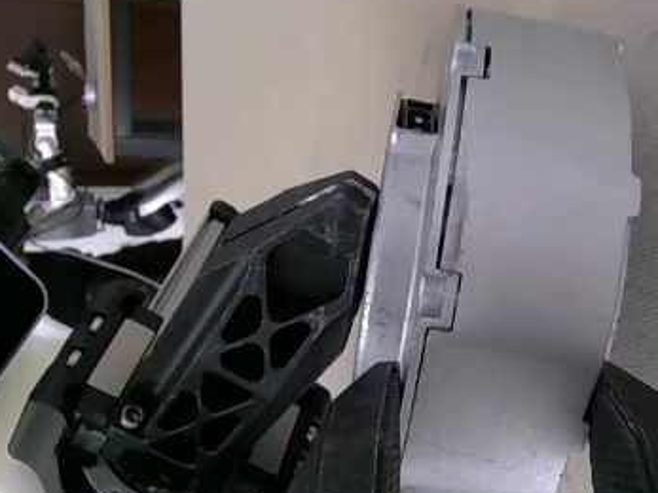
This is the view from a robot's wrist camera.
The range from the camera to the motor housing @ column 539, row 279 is three inches.
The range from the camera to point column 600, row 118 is four inches.
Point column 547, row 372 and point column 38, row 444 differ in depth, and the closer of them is point column 547, row 372.
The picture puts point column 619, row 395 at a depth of three inches.
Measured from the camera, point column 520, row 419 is four inches away.
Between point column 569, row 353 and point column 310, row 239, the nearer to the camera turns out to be point column 569, row 353.
